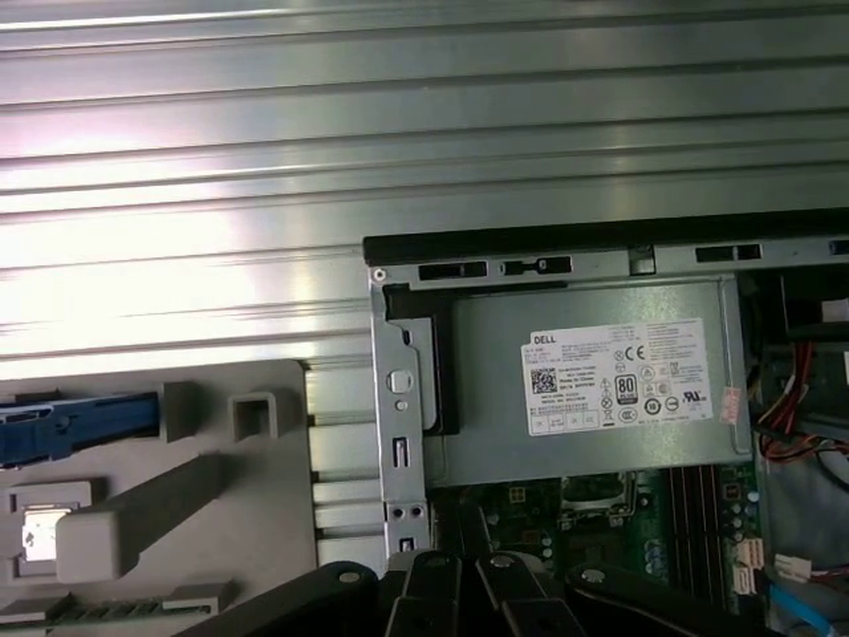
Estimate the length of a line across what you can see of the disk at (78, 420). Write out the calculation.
Real size ≈ 2.5 cm
Edge pixels: (77, 399), (81, 449)
Size in pixels = √((81 − 77)² + (449 − 399)²) = 50 px
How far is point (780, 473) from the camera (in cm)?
37.0
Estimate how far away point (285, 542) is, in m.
0.36
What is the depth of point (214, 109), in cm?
37.8
